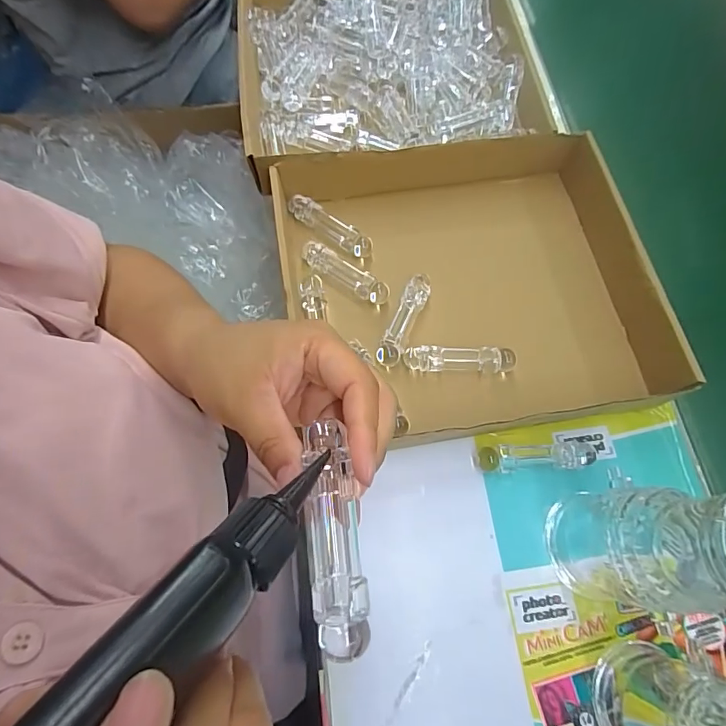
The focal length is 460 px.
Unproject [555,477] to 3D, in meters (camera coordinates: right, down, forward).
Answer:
(0.161, 0.095, 0.386)

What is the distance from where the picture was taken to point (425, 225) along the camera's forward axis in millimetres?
482

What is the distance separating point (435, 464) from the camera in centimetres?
39.2

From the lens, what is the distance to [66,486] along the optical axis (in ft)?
0.725

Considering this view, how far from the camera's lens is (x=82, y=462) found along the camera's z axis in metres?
0.229

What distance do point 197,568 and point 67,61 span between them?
2.919 feet

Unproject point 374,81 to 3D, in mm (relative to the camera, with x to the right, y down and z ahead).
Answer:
(13, -317, 521)

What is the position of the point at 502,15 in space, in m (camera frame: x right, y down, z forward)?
(0.167, -0.414, 0.551)

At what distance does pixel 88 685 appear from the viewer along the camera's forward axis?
0.104 meters

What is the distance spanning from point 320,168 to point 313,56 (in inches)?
6.62

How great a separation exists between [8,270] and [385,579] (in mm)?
321

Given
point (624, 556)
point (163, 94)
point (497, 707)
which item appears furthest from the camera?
point (163, 94)

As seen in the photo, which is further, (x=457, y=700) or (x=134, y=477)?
(x=457, y=700)

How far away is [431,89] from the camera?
1.630 feet

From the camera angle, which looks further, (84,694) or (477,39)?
(477,39)

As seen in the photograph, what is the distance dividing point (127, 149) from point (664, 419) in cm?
75.9

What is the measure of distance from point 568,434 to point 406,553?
173 mm

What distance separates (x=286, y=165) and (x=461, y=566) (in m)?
0.381

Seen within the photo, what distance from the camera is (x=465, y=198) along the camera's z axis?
0.481 metres

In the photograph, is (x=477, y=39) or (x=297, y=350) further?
(x=477, y=39)

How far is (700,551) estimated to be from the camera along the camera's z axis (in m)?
0.246

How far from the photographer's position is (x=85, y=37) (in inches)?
26.95

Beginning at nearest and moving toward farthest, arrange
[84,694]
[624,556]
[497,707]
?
[84,694]
[624,556]
[497,707]
